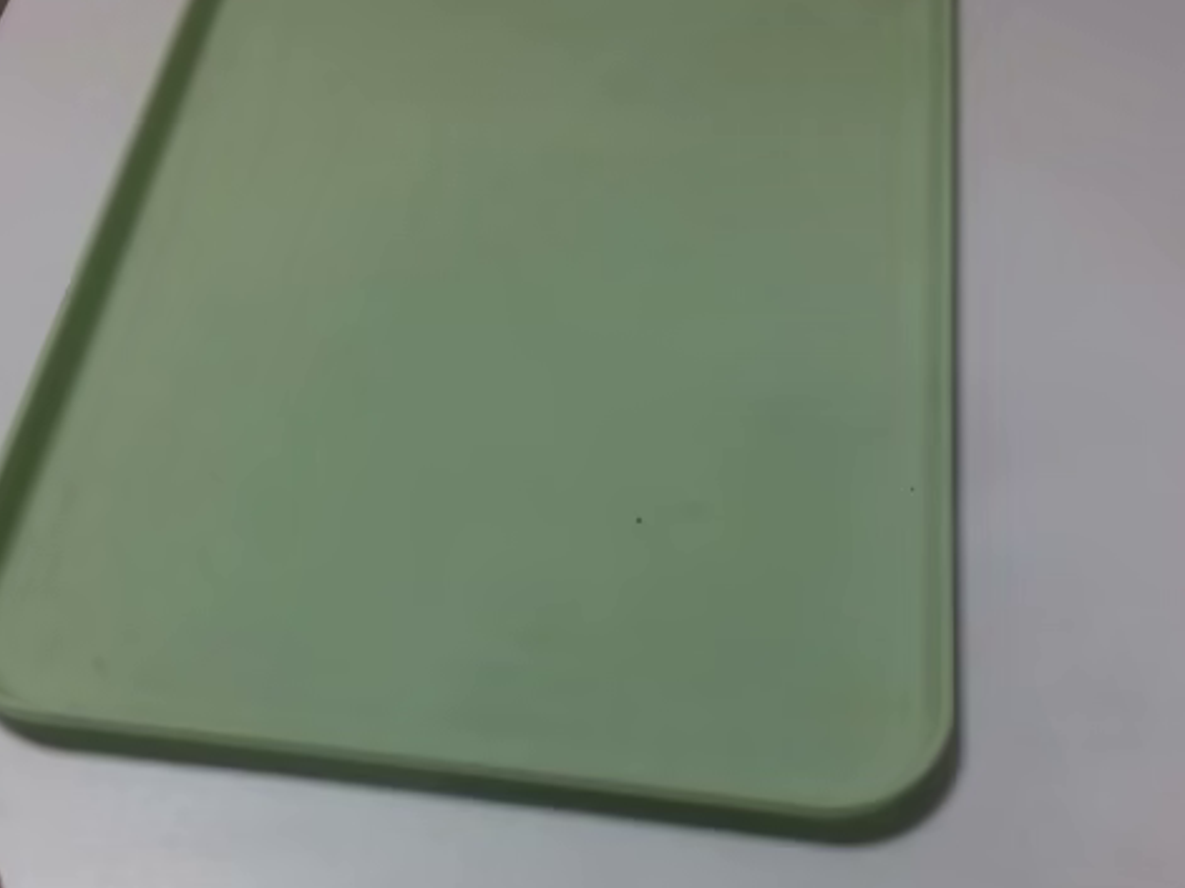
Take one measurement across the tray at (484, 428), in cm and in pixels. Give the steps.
True span ~ 27.5 cm
Edge pixels: (28, 396), (949, 396)
Span in the image = 949 - 28 = 921 px
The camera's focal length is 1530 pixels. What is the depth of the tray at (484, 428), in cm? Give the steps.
Distance from the camera = focal length * true span / span in the image = 1530 * 27.5 / 921 = 45.7 cm
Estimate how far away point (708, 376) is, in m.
0.467
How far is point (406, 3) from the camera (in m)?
0.574
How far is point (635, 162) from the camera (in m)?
0.523
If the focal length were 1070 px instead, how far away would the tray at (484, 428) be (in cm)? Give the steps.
Distance from the camera = focal length * true span / span in the image = 1070 * 27.5 / 921 = 31.9 cm
